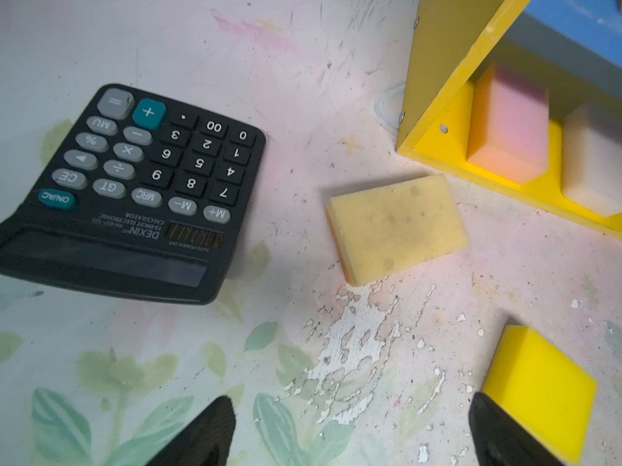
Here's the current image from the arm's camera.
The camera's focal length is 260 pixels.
If depth is the z coordinate along the optical axis, pointing away from the lens, is the depth of the black calculator near (124, 224) lower than that of the whitish sponge near (598, 183)?
Options: no | yes
-> yes
If you stood in front of the camera looking at it, would the pink sponge near (507, 139) be on your right?
Options: yes | no
-> no
Using a heat-style depth colormap where near is light and far is dark, would the black calculator near (124, 224) or the pink sponge near (507, 139) be the lighter patch? Answer the black calculator near (124, 224) or the pink sponge near (507, 139).
Options: the black calculator | the pink sponge
-> the black calculator
If the robot was trying to centre the whitish sponge near (598, 183), did its aim overshoot to the right?
Options: yes | no
-> no
If the photo is trimmed a little at a time from the top, which of the pink sponge near (507, 139) or the black calculator near (124, 224) gets cut off first?
Options: the pink sponge | the black calculator
-> the pink sponge
If this photo were printed on thin paper and viewed through the back against a light, would the pink sponge near (507, 139) appear to the right or left of the black calculator near (124, 224)?
Options: left | right
-> left
